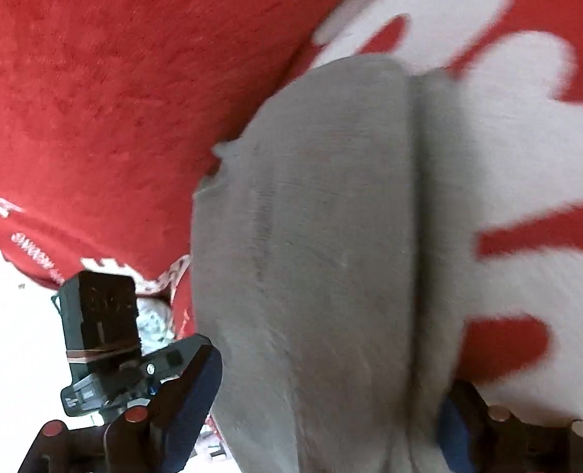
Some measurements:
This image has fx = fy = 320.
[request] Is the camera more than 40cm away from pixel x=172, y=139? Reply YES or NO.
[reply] NO.
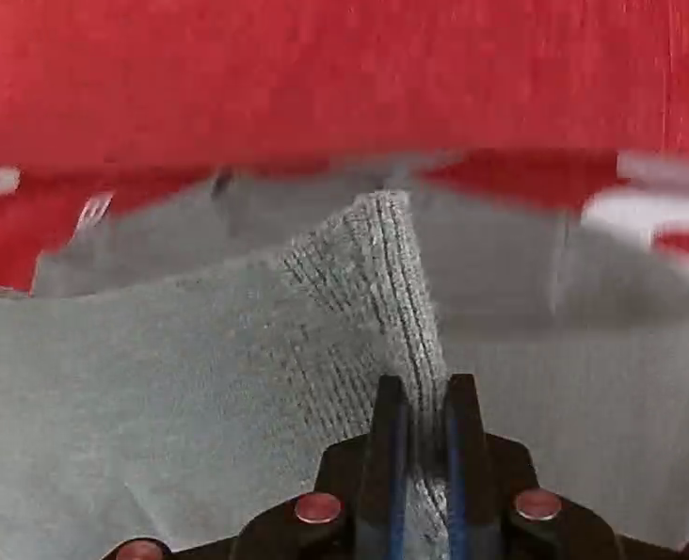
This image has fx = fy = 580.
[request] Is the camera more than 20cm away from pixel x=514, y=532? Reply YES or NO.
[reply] NO.
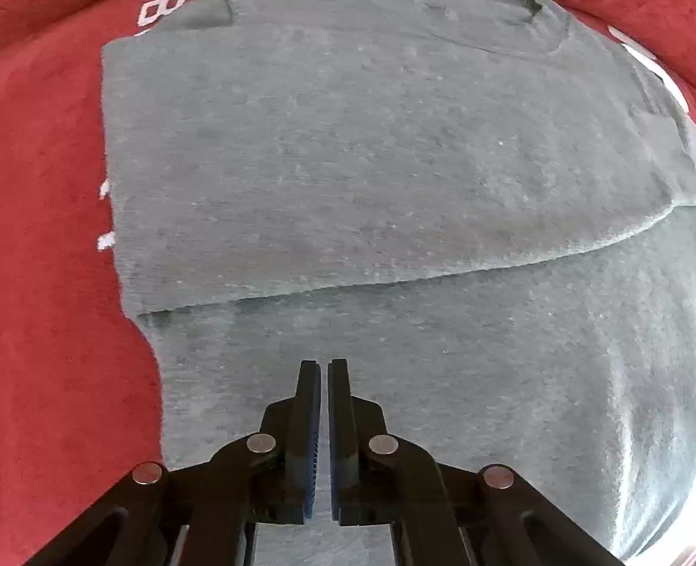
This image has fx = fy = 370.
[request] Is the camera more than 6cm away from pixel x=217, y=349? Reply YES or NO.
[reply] YES.
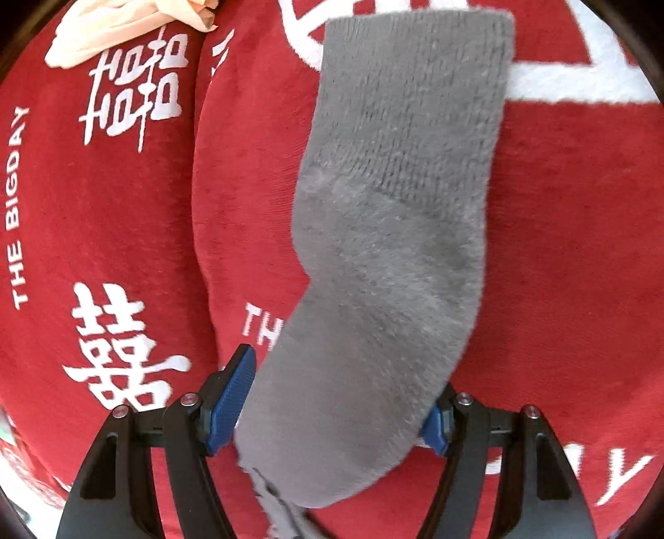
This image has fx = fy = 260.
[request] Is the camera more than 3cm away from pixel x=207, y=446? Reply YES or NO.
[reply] YES.
